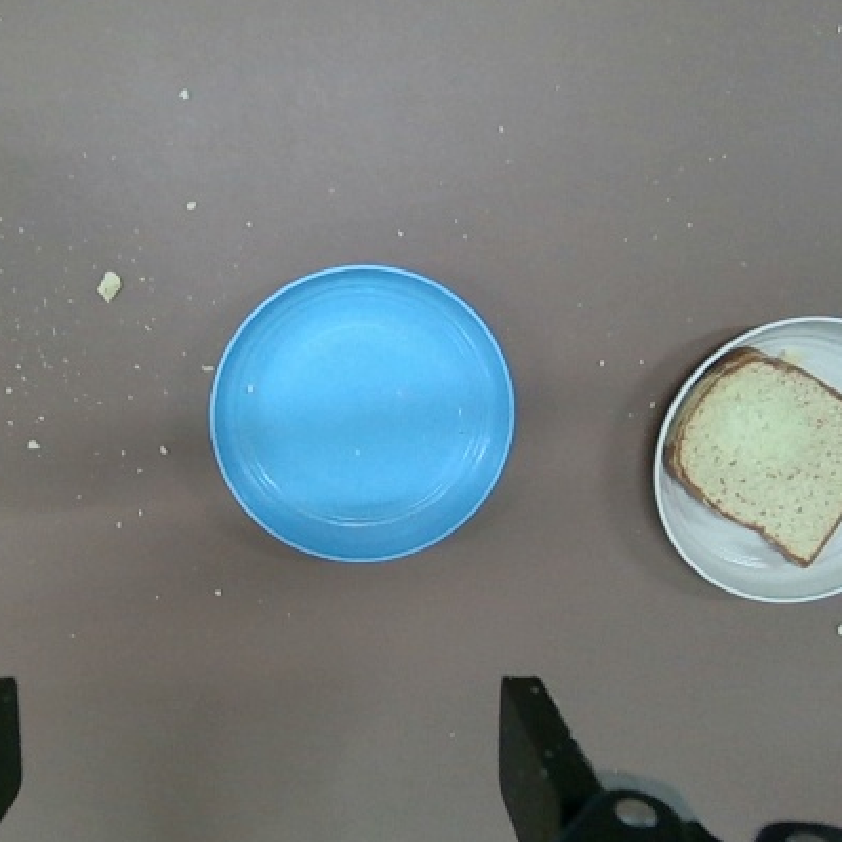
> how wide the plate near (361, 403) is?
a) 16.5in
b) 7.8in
b
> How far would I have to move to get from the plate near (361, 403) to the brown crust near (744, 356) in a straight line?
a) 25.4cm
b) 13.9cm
a
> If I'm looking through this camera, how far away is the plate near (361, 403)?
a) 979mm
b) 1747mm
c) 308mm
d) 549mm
d
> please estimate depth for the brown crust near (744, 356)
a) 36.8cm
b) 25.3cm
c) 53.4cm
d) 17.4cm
c
